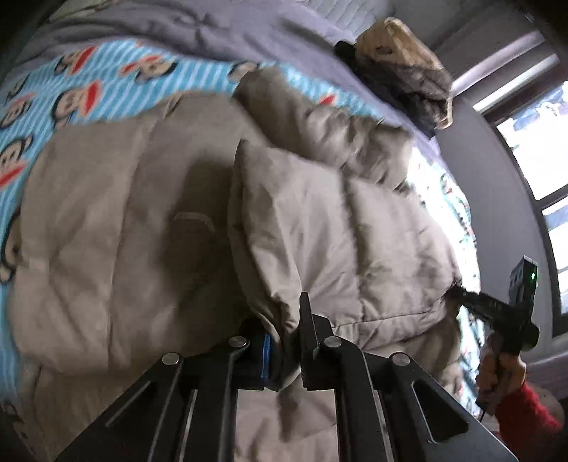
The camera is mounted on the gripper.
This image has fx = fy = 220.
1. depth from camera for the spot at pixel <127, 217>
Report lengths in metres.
The camera is 0.100m from the spot at pixel <127, 217>.
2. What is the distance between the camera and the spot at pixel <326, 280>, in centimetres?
The depth is 13.4cm.
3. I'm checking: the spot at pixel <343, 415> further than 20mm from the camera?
Yes
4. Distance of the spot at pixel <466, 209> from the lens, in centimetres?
52.7cm, roughly.
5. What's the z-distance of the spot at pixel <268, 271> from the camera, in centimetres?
I'd estimate 9.9cm.
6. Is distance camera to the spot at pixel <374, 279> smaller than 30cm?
Yes
